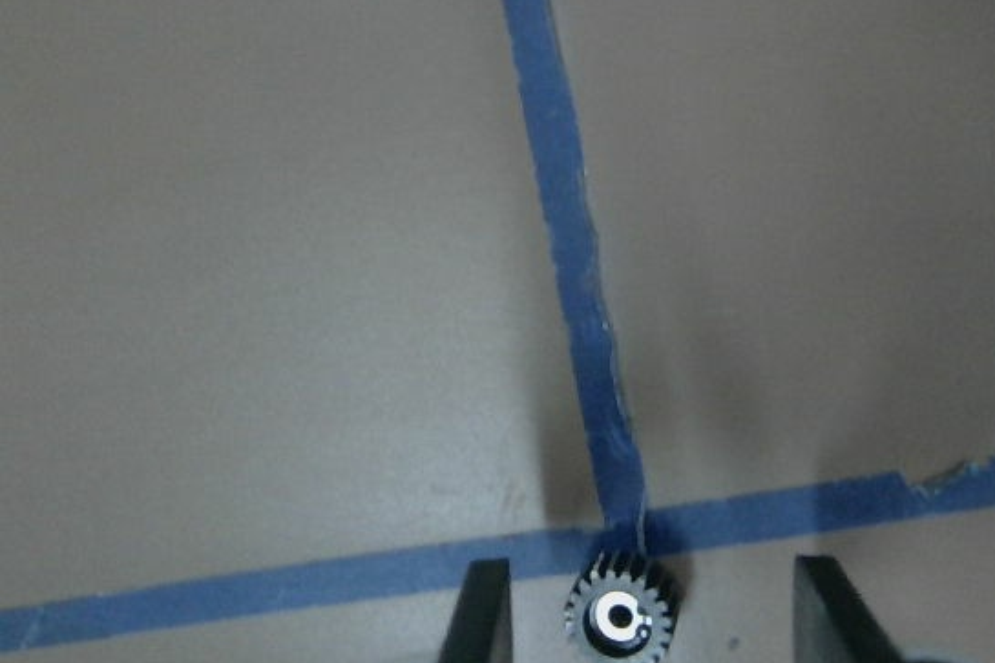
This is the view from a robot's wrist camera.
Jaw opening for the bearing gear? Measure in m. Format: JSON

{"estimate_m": 0.022}

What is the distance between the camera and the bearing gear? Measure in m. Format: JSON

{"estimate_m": 0.168}

